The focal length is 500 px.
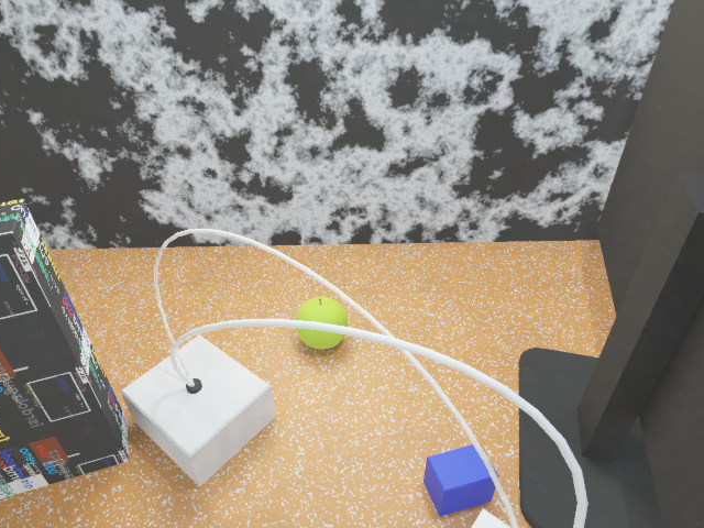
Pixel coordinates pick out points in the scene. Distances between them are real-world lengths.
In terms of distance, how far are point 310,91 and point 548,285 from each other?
41.1cm

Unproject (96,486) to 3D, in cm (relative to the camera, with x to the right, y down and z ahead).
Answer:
(-25.1, 21.8, 47.2)

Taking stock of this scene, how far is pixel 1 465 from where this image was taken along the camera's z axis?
0.436 m

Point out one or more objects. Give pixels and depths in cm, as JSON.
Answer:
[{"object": "block", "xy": [458, 480], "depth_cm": 43.8}]

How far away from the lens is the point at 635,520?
449 mm

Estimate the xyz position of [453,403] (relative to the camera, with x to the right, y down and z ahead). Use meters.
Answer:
(0.108, 0.150, 0.555)

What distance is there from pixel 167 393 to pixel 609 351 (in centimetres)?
41.6

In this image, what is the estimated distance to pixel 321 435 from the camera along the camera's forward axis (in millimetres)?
521

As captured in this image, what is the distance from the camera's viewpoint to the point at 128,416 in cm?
53.7

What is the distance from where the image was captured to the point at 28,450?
1.434ft

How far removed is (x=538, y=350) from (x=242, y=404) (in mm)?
344

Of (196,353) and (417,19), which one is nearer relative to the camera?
(196,353)

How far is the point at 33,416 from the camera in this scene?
0.417m

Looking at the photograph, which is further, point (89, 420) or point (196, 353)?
point (196, 353)

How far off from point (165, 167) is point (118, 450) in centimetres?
39.8

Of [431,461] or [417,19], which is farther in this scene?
[417,19]

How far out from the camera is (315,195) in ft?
2.421

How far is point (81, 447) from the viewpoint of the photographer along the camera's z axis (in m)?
0.459
